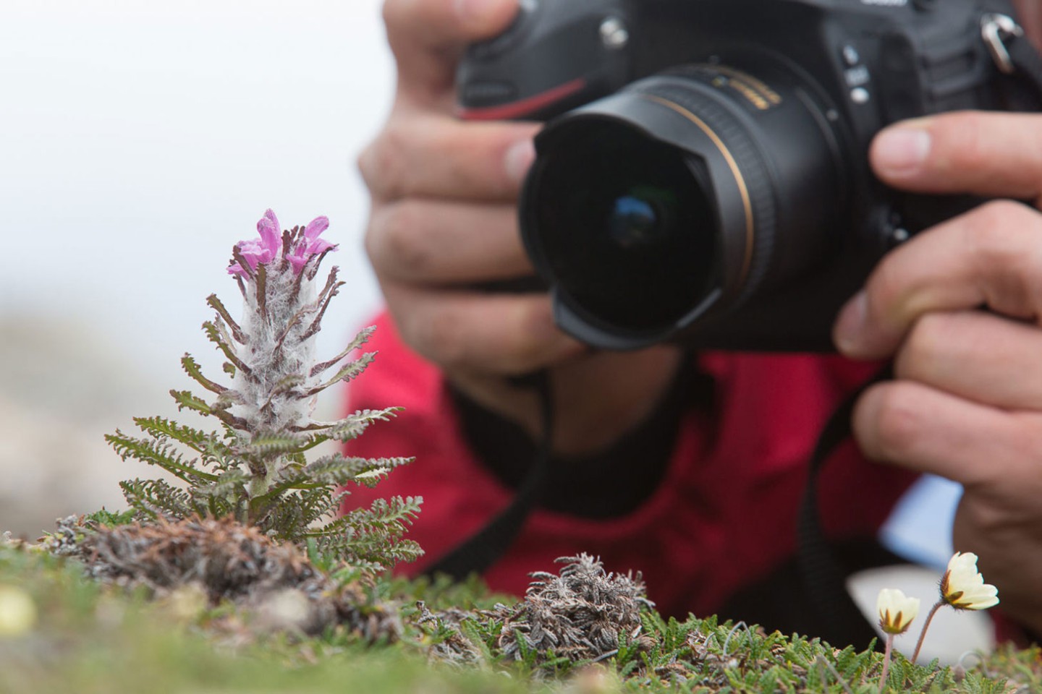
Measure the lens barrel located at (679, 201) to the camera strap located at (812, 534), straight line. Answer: 11.1 centimetres
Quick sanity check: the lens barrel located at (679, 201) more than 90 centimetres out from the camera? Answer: no
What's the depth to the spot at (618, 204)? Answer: 37.4 centimetres
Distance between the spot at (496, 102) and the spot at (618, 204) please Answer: 8.9 centimetres
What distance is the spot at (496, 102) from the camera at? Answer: 44.8 centimetres
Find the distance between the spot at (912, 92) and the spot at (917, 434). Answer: 9.3 centimetres
